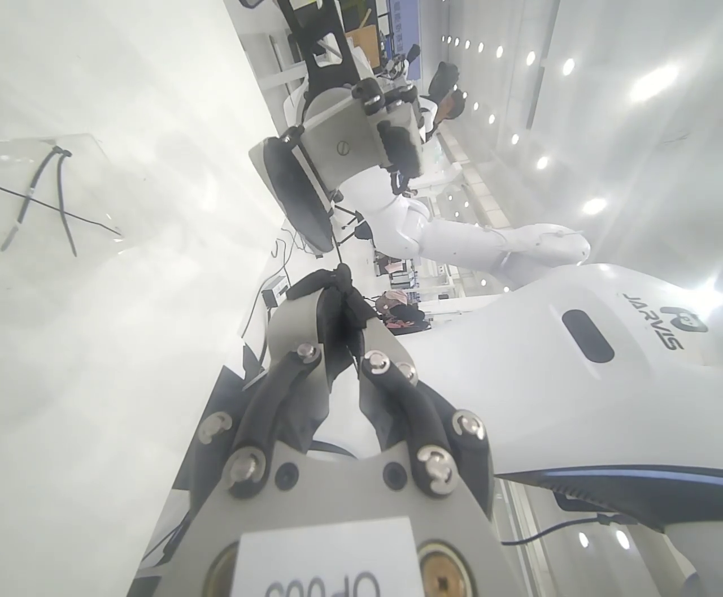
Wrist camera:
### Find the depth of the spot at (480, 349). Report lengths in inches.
13.7 inches.

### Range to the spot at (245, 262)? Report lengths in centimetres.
Close to 46.5 centimetres.

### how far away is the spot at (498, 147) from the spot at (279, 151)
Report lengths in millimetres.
roughly 6876 millimetres

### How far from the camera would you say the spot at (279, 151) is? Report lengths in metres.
Looks like 0.149 metres.

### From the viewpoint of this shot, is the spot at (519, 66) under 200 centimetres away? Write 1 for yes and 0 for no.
0

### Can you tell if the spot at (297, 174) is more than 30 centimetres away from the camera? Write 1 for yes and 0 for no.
0

